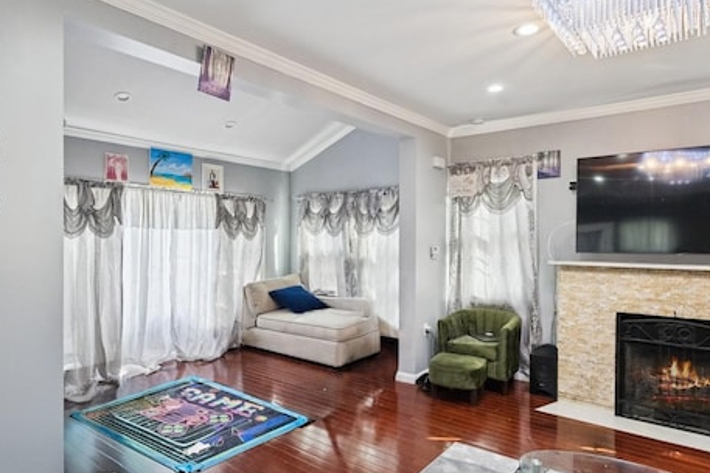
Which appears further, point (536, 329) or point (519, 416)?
point (536, 329)

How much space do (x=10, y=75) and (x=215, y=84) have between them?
3.23ft

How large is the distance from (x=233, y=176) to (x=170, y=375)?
8.65ft

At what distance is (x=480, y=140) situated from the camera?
4.65m

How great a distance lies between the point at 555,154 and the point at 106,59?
397 cm

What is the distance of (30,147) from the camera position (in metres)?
1.79

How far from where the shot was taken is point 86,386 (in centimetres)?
391

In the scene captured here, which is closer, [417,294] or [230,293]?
[417,294]

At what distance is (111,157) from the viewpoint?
4.55 m

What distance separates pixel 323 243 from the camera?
247 inches

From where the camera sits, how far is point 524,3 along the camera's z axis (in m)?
2.28

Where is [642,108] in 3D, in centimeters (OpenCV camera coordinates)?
(241, -107, 378)

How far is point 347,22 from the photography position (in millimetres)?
2438

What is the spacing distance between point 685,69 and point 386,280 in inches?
144

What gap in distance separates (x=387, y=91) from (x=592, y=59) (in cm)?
143

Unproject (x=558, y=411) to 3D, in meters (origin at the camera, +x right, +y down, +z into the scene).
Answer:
(1.67, 1.44, 3.59)

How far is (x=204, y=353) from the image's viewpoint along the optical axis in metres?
5.12

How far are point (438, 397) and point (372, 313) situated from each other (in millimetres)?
1786

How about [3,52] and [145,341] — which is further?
[145,341]

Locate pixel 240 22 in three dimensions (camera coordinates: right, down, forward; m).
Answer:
(-0.63, -1.17, 2.41)

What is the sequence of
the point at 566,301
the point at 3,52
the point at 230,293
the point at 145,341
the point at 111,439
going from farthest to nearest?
1. the point at 230,293
2. the point at 145,341
3. the point at 566,301
4. the point at 111,439
5. the point at 3,52

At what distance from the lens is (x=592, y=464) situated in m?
2.17

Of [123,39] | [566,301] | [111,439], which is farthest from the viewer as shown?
[566,301]
